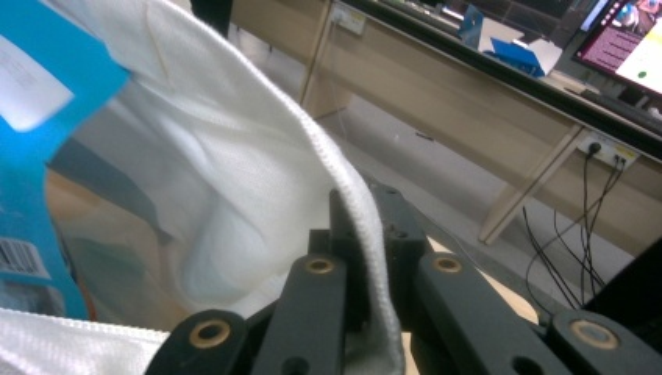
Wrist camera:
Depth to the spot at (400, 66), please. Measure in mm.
about 1549 millimeters
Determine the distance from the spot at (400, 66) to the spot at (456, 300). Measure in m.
about 1.623 meters
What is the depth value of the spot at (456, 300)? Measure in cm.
about 6.0 centimeters
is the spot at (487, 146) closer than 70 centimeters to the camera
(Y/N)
N
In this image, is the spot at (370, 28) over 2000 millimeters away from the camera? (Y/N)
N
